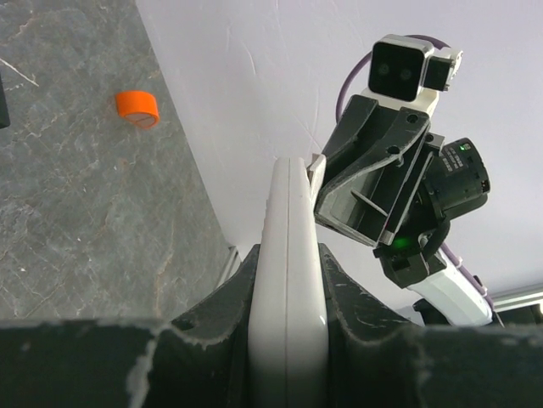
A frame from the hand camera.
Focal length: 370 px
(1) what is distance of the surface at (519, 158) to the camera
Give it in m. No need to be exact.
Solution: 0.72 m
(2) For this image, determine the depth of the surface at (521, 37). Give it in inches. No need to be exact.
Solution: 25 in
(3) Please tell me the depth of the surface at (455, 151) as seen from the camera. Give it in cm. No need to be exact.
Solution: 31 cm
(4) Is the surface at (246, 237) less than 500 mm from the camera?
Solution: nope
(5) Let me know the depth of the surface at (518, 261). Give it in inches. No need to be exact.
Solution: 31 in
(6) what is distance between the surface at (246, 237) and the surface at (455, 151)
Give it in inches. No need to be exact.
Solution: 23 in
